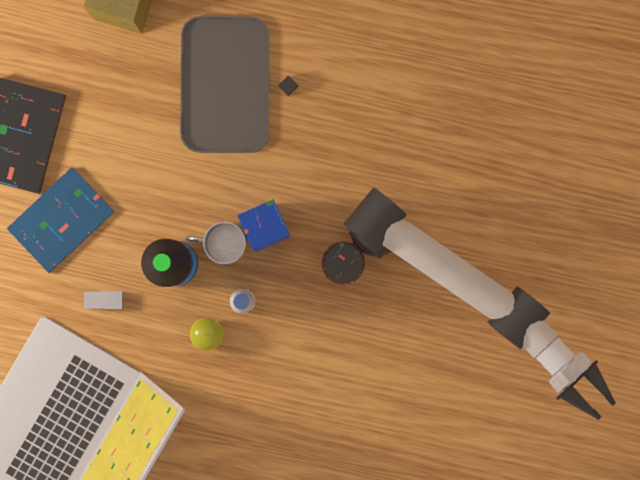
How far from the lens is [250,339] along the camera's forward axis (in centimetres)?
330.4

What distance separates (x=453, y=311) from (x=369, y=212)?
1.410 feet

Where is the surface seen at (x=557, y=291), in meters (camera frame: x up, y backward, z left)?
(-0.100, -3.310, -0.460)

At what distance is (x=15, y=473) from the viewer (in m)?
3.285

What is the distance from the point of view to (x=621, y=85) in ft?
10.885

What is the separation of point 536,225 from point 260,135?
563mm

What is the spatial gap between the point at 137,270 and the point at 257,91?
417mm

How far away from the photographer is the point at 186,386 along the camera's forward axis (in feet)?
10.832

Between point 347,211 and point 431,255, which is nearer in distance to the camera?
point 431,255

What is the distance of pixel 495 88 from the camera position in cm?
331.6

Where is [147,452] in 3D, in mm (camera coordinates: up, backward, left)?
(-390, -3137, 317)

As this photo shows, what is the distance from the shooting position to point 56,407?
3.286 meters

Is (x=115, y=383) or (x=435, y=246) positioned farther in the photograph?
(x=115, y=383)

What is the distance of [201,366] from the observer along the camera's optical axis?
330.3 centimetres

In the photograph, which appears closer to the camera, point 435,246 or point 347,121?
point 435,246

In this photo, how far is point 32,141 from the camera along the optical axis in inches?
129.38

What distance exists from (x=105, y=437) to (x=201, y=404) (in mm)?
194
